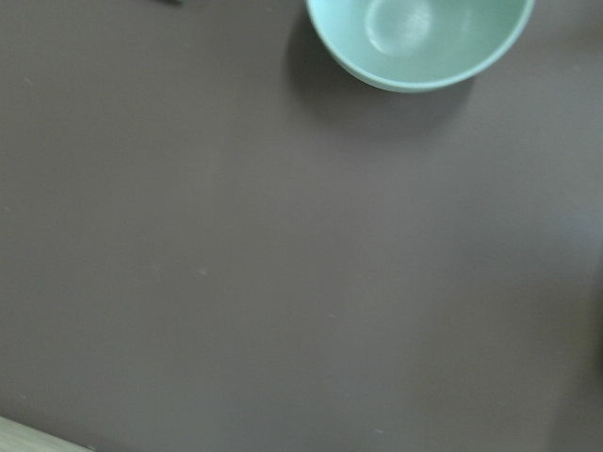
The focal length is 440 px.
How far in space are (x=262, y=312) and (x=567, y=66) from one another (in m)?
0.274

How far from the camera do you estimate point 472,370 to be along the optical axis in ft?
0.992

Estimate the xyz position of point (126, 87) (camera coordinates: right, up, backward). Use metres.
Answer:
(-0.130, 0.102, -0.322)

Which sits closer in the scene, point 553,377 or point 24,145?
point 553,377

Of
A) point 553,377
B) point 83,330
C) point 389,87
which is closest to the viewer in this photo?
point 389,87

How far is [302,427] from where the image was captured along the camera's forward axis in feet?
1.016

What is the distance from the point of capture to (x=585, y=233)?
0.298m

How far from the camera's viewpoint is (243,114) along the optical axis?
315mm

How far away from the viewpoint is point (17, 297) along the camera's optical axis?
32.6 cm

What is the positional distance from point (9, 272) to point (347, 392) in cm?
26.6

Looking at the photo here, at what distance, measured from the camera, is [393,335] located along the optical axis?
0.306 meters

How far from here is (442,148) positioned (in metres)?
0.306

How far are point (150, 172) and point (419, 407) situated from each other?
0.839 feet

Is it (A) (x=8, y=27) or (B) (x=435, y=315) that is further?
(A) (x=8, y=27)

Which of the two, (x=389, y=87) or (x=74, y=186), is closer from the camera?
(x=389, y=87)

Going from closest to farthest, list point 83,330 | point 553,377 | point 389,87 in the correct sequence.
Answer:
1. point 389,87
2. point 553,377
3. point 83,330

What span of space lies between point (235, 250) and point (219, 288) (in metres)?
0.030

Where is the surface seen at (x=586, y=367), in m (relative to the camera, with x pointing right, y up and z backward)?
(0.194, -0.098, -0.297)

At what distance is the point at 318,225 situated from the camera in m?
0.311

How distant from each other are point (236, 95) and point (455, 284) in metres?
0.206

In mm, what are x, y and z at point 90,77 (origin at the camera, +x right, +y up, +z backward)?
(-158, 109, -324)

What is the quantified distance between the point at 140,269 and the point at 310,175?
142 millimetres

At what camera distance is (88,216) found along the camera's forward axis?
12.73 inches
